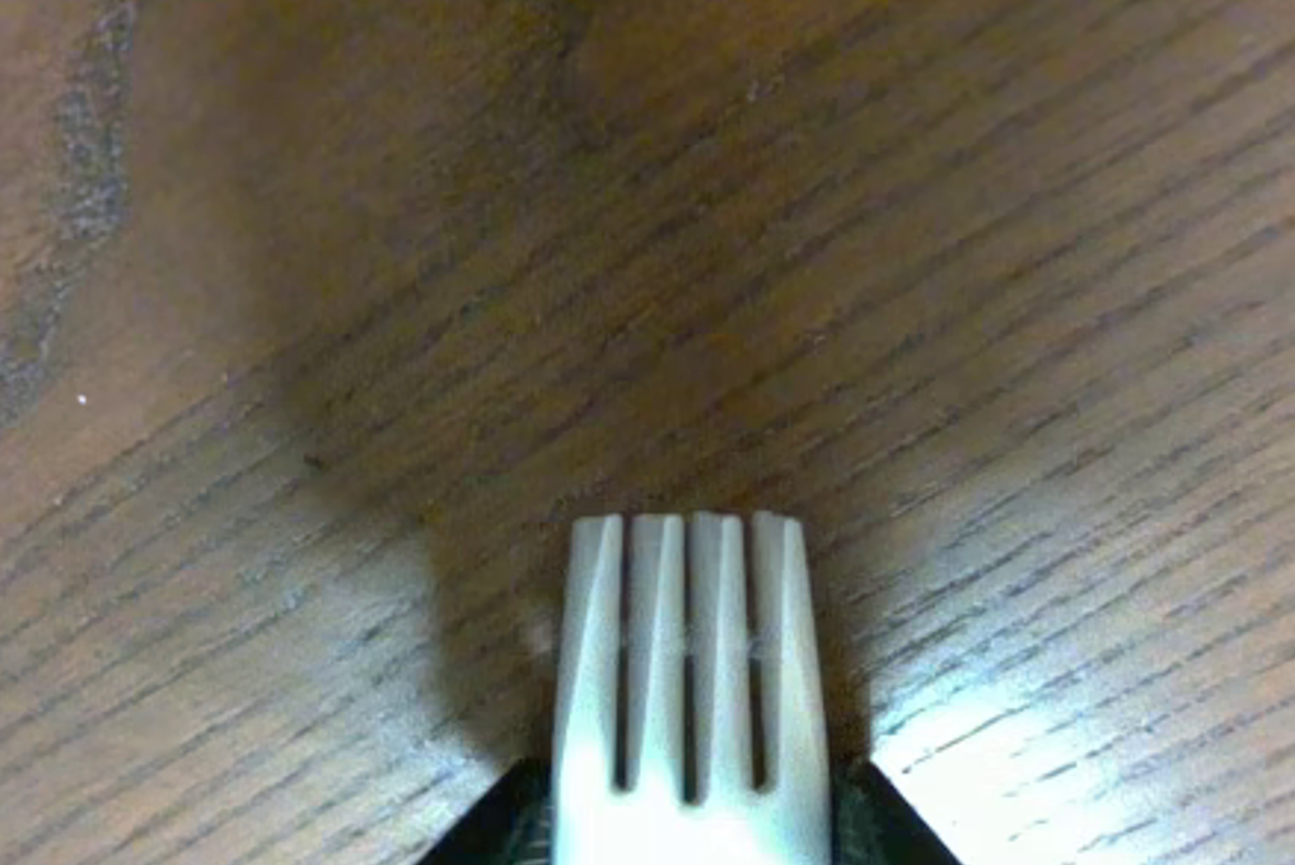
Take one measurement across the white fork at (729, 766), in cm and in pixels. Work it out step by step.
Actual size ≈ 2.4 cm
Endpoints: (556, 766), (827, 766)
Size in pixels = 827 - 556 = 271 px
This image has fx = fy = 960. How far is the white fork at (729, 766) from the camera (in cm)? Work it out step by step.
Distance = focal length × actual size / size in pixels = 960 × 2.4 / 271 = 8.5 cm
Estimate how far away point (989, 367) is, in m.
0.078
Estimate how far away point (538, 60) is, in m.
0.070
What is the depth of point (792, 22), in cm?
6.8
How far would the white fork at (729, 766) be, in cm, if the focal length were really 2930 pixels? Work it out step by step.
Distance = focal length × actual size / size in pixels = 2930 × 2.4 / 271 = 25.9 cm
